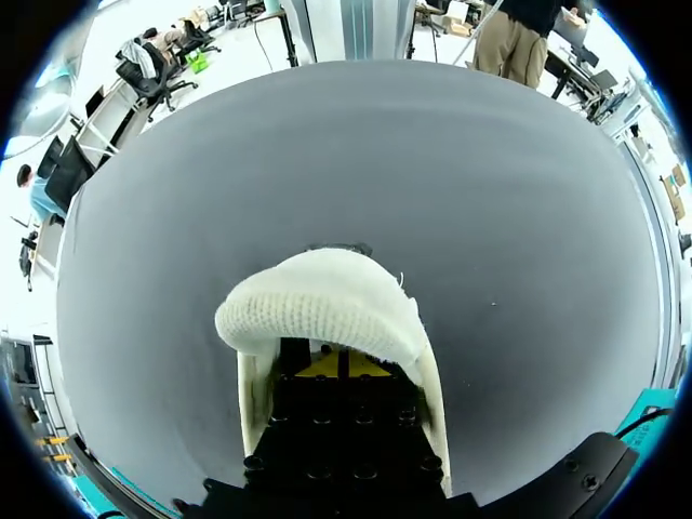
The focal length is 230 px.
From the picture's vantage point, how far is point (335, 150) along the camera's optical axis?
185 mm

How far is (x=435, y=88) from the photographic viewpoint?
0.673 ft

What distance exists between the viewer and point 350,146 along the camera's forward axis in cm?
18.5

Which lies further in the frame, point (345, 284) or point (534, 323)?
point (534, 323)

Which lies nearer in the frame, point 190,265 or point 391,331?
point 391,331

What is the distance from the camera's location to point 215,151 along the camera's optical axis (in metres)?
0.200

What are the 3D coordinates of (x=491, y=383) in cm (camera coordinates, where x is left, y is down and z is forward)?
(-11.2, 9.0, 13.0)

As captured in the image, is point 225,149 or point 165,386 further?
point 225,149

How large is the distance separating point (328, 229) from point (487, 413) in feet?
0.634

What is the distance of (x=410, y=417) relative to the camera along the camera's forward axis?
6.2 cm

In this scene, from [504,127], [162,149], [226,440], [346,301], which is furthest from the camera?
[162,149]

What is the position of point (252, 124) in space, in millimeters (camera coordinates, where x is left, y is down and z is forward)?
(102, -156, 205)

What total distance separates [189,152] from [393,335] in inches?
11.53

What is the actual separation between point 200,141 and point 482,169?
1.033 feet

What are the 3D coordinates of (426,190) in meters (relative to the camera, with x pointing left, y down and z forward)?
(-0.067, -0.060, 0.169)

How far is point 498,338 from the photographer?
0.138m

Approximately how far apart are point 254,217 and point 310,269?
12.7cm

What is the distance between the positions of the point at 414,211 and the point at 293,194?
0.097m

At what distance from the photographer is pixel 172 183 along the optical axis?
19.7 cm

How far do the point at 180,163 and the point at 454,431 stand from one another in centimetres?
38.5

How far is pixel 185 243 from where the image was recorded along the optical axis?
17.6 cm

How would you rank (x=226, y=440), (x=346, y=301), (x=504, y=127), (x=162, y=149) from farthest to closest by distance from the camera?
(x=162, y=149), (x=504, y=127), (x=226, y=440), (x=346, y=301)

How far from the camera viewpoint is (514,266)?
150 mm
